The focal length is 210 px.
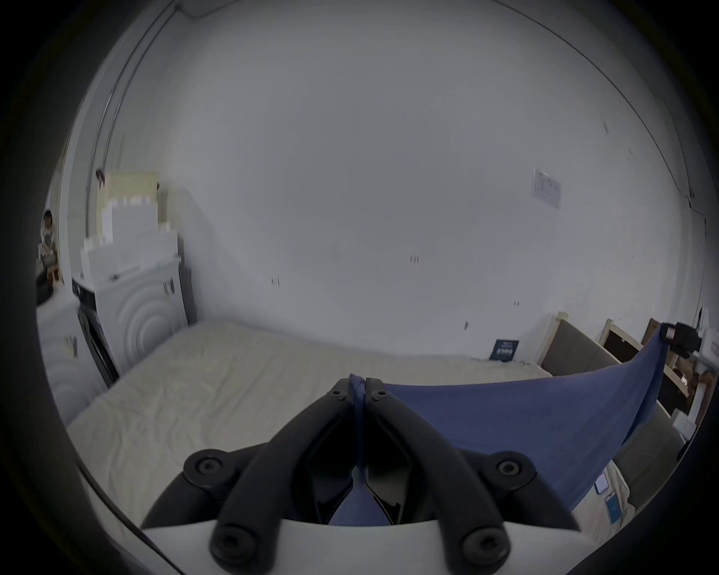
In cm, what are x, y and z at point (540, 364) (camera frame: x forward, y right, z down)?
(91.4, 108.4, 45.9)

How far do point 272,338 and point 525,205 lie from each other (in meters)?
1.41

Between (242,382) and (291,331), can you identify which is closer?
(242,382)

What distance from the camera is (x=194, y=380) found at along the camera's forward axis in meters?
0.59

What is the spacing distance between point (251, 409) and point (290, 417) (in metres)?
0.14

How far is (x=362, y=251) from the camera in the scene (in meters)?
0.92

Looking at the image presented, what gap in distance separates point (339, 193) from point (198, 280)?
3.233ft

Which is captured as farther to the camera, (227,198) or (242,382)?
(227,198)

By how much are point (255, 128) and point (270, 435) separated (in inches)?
50.07

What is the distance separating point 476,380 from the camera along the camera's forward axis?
81.7 centimetres

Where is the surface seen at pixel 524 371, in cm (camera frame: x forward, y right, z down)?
(86.1, 88.4, 44.8)

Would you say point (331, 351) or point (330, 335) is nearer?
point (331, 351)

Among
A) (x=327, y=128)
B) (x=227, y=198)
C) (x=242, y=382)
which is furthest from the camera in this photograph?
(x=227, y=198)

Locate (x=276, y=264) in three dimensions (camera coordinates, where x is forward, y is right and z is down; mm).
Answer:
(976, -408, -113)

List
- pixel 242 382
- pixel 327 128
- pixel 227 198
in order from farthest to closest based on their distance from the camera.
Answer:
1. pixel 227 198
2. pixel 327 128
3. pixel 242 382

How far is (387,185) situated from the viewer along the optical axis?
32.53 inches

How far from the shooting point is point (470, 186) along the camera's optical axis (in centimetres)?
78.8

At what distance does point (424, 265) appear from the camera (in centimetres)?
91.8

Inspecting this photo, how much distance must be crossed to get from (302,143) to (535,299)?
55.73 inches

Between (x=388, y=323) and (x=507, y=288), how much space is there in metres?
0.64

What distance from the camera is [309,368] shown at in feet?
2.69

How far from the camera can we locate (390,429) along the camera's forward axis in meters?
0.07

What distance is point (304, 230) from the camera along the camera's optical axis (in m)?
0.91
